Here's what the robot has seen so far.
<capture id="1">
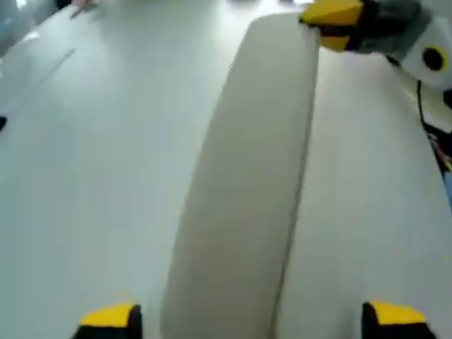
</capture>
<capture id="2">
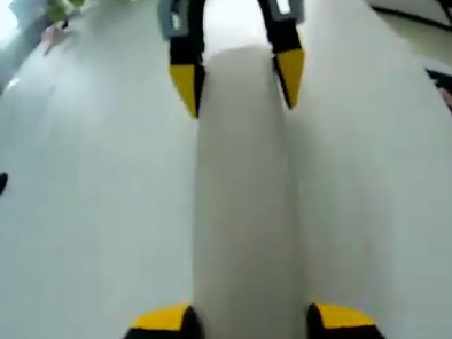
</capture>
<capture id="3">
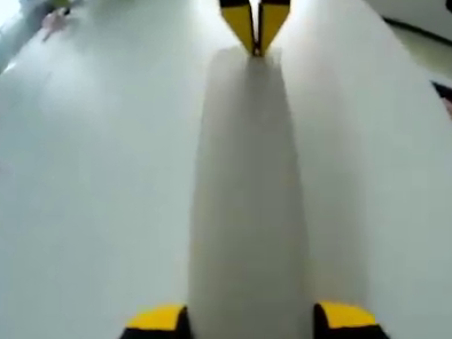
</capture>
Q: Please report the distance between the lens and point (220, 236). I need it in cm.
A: 11
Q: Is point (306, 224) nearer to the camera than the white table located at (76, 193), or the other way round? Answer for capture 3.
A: point (306, 224)
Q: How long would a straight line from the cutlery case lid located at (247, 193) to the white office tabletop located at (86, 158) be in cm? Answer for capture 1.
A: 17
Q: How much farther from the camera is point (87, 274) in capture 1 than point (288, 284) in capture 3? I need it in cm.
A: 4
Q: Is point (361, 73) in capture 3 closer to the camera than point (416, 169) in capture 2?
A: no
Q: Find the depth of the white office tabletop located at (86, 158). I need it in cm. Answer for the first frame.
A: 19
